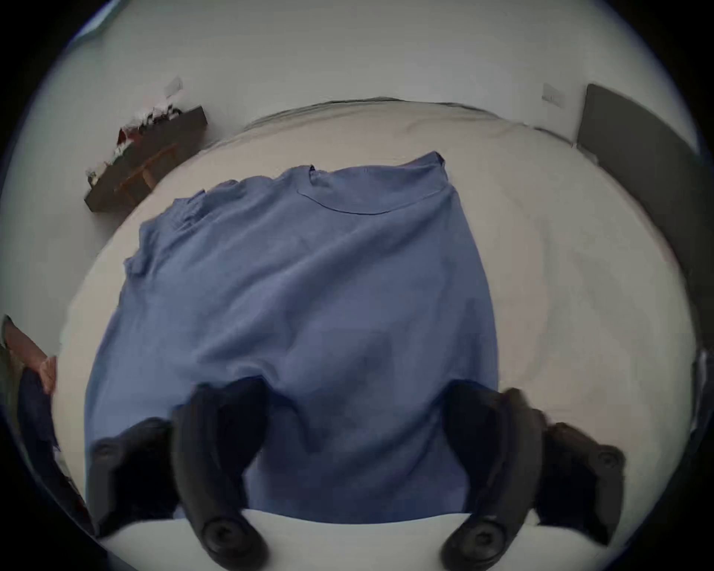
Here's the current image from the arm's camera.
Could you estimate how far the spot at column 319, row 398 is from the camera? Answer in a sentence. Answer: The camera is 10 centimeters from the spot at column 319, row 398.
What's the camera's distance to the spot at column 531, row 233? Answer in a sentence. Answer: That's 16 centimeters.
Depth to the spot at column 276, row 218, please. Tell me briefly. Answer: Roughly 18 centimeters.
